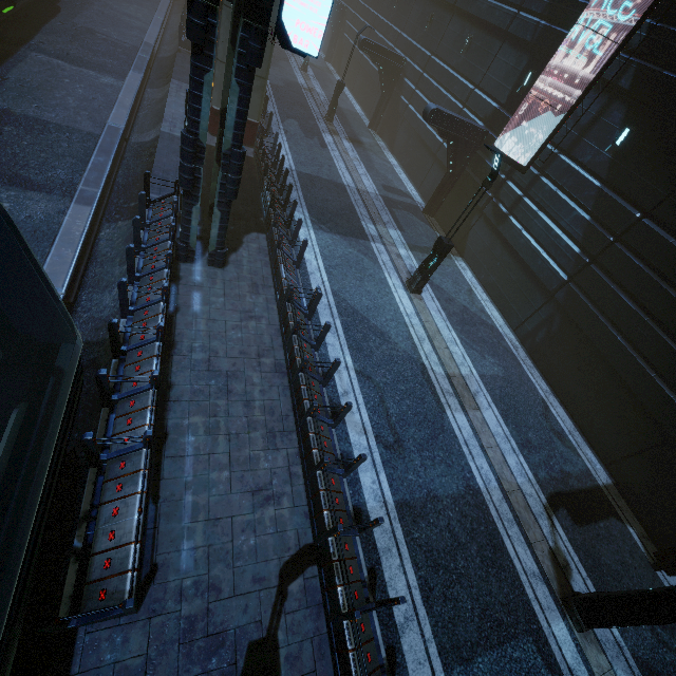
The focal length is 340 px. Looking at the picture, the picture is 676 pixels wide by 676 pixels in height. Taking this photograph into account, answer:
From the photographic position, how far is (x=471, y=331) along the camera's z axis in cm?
1388

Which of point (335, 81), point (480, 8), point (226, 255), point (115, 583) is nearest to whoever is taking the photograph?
point (115, 583)

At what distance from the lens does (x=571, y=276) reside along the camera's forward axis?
12969 millimetres

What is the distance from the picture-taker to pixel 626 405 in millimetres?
11164

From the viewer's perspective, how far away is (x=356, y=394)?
952 cm

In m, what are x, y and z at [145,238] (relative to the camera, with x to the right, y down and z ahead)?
(-5.70, -2.95, 10.00)

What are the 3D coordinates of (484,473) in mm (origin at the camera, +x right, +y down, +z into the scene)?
(4091, 3796, 9453)

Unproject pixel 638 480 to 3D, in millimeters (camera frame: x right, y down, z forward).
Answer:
(9564, 4522, 10758)

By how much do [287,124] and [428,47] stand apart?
10.8 meters

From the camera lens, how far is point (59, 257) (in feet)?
29.9

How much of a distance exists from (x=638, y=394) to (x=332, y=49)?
43471 mm

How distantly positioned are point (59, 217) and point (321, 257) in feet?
28.5

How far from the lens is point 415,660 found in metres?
6.15

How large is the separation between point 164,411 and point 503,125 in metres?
18.7

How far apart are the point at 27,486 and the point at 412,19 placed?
3284 cm

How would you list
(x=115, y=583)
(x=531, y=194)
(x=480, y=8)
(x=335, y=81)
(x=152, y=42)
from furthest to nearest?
1. (x=335, y=81)
2. (x=152, y=42)
3. (x=480, y=8)
4. (x=531, y=194)
5. (x=115, y=583)

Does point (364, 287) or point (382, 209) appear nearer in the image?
point (364, 287)

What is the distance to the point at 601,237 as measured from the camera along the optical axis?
1199 centimetres

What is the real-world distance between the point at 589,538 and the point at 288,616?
8.68 m

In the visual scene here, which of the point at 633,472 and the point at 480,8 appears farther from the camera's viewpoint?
the point at 480,8

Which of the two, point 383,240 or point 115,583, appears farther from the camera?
point 383,240

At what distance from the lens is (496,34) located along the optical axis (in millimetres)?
17094

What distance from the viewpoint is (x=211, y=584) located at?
574 centimetres
